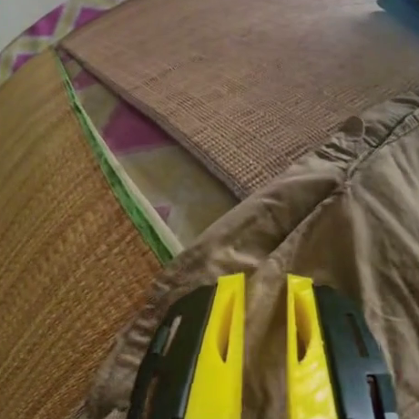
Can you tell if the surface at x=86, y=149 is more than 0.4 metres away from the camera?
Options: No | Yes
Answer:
Yes
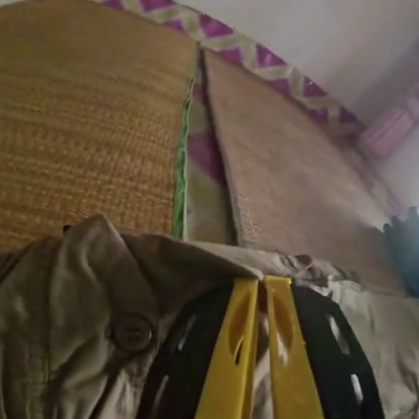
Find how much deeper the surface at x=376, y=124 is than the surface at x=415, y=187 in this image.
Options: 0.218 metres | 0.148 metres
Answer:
0.218 metres
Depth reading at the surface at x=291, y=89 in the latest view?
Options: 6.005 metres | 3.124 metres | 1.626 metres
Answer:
1.626 metres
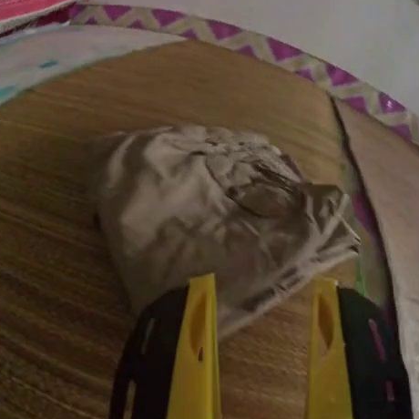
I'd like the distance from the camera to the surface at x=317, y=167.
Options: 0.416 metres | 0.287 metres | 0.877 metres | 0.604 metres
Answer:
0.604 metres
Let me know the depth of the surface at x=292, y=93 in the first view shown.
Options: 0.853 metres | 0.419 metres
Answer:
0.419 metres
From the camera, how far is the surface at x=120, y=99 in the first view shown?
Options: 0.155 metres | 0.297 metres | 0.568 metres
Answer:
0.568 metres
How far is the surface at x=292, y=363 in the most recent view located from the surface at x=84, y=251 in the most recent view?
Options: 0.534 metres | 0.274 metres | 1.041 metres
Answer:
0.274 metres
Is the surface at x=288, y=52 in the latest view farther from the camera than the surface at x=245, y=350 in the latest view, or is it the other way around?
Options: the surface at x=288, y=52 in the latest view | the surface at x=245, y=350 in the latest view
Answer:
the surface at x=288, y=52 in the latest view
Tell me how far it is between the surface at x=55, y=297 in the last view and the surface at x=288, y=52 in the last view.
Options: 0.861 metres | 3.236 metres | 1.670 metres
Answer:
1.670 metres
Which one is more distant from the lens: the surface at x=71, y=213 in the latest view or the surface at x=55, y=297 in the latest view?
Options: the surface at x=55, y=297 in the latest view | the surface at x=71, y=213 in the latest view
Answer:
the surface at x=71, y=213 in the latest view
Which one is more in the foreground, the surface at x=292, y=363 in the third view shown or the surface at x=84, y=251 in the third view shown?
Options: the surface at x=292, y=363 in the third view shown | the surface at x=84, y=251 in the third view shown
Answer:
the surface at x=292, y=363 in the third view shown
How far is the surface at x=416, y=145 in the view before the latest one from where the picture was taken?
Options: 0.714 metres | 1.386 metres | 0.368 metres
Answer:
1.386 metres
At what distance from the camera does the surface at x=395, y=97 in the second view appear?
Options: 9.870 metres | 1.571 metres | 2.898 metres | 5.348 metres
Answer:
1.571 metres
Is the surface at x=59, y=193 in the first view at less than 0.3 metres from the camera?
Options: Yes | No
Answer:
No
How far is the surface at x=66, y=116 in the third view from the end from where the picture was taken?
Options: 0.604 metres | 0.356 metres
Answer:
0.604 metres
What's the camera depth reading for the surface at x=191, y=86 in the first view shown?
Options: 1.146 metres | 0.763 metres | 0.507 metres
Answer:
0.507 metres
